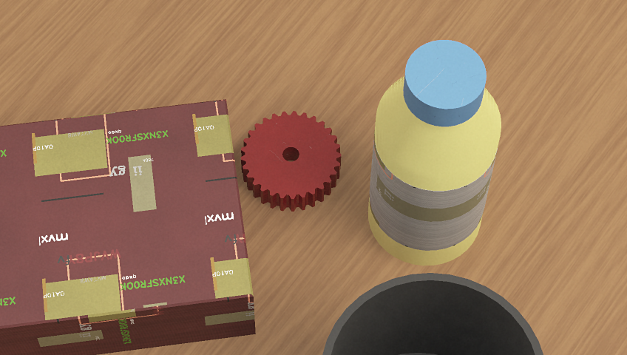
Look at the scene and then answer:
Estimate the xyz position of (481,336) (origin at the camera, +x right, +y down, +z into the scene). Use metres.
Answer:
(0.065, 0.062, 0.631)

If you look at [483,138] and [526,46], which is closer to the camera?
[483,138]

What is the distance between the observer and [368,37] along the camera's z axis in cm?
74.2

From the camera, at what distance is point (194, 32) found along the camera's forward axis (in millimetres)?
743

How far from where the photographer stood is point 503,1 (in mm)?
752

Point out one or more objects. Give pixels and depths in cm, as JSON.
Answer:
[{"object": "bottle", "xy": [433, 155], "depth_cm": 61.3}]

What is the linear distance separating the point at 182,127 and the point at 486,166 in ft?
0.427

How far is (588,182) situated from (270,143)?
140 millimetres

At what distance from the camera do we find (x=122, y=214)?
2.145ft

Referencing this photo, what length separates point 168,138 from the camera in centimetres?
67.0

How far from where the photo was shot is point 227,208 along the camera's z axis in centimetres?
65.5

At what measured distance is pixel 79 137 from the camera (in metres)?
0.670

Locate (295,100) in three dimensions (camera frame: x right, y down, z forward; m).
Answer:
(-0.008, -0.035, 0.726)

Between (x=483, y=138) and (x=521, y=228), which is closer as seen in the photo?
(x=483, y=138)

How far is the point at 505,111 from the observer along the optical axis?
2.376 ft

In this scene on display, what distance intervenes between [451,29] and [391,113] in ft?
0.451

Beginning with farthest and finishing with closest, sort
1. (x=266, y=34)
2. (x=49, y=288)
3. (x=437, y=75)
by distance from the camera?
(x=266, y=34), (x=49, y=288), (x=437, y=75)

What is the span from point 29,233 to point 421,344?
164 mm
